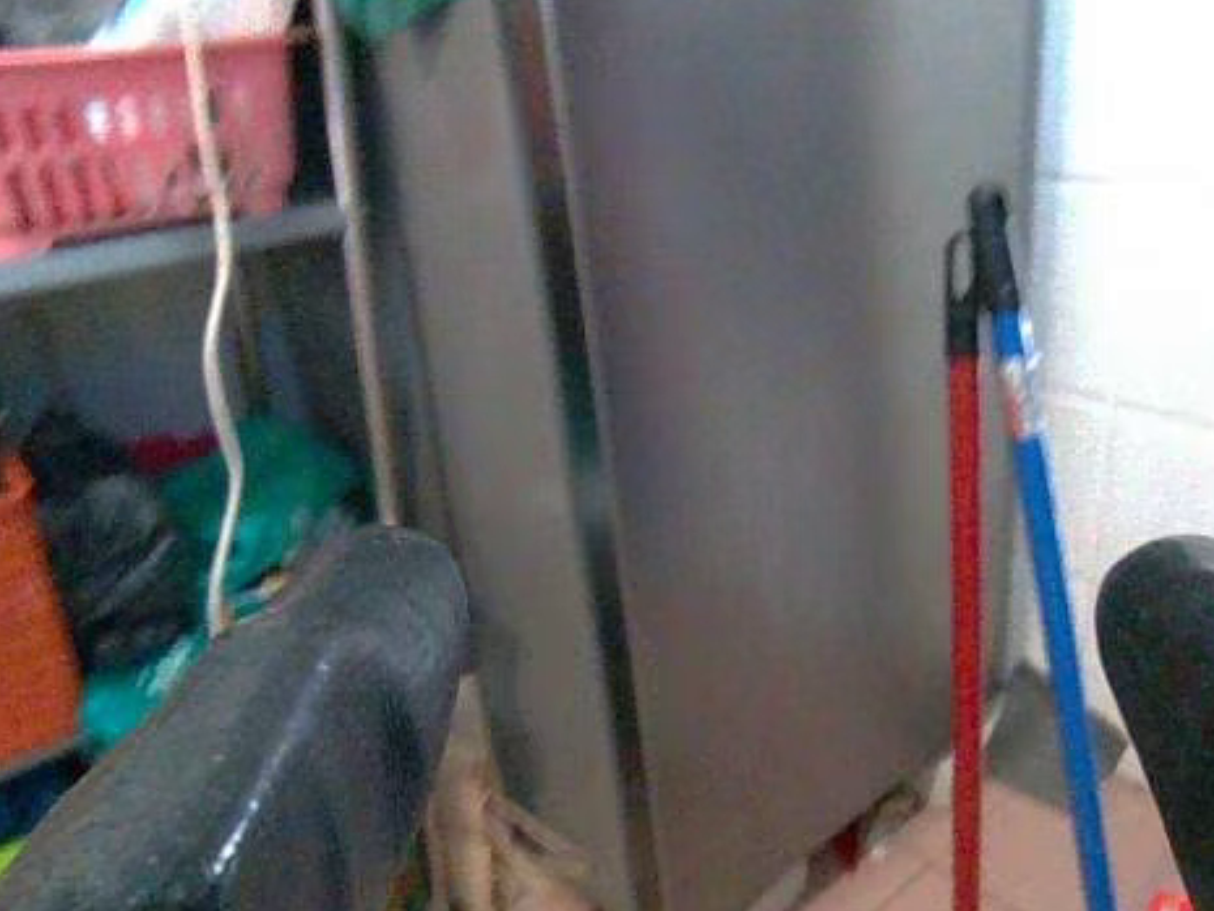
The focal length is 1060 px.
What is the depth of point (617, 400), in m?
0.828
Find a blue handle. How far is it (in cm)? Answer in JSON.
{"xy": [1016, 358], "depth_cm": 64.7}
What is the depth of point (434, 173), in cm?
85.0
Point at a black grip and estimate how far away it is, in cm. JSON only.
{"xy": [988, 207], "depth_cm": 62.2}
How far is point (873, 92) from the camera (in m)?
0.918
